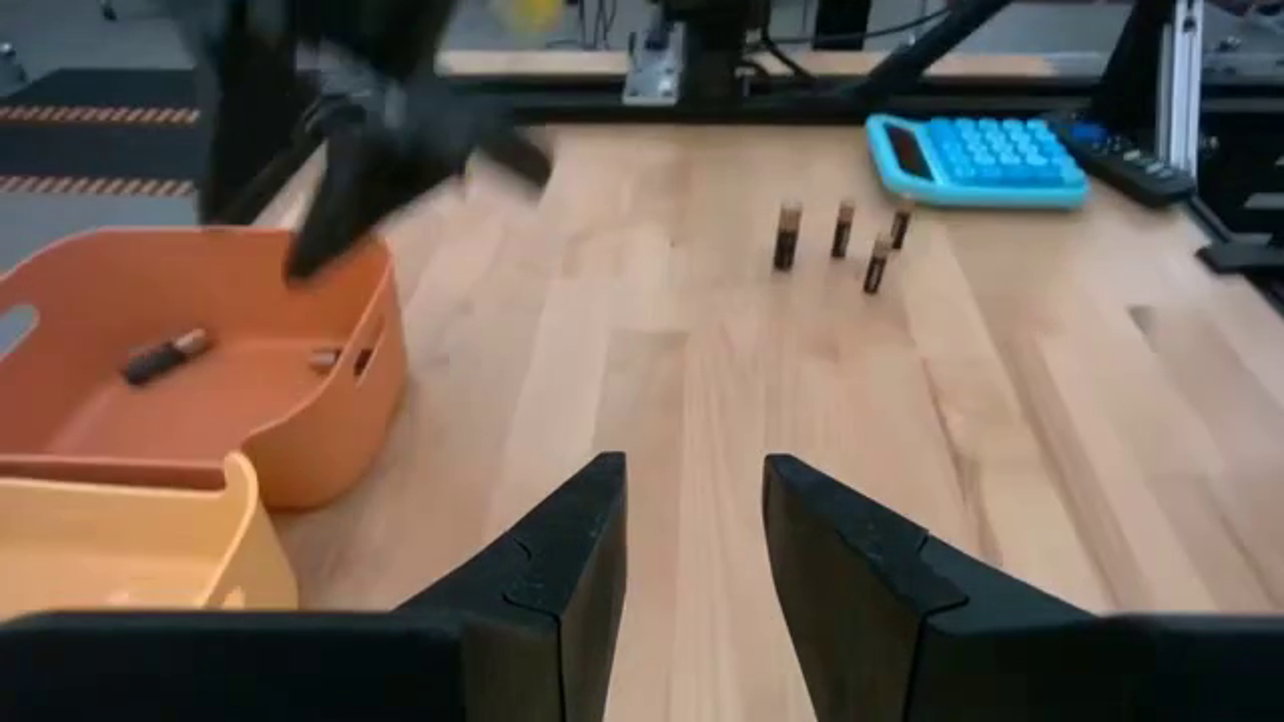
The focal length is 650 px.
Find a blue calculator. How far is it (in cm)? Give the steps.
Pixel: (955, 161)
Endpoints: (876, 159), (1079, 165)
Apparent size = sqrt((1079 - 876)^2 + (165 - 159)^2) = 203 px
Actual size: about 15.2 cm
Depth = focal length * actual size / apparent size = 650 * 15.2 / 203 = 48.7 cm
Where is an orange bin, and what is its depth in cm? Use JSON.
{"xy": [123, 287], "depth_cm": 37.1}
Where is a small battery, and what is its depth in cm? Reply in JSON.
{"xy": [849, 207], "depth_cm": 44.6}
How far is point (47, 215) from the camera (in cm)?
208.7
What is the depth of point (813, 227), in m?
0.485
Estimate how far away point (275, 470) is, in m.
0.288
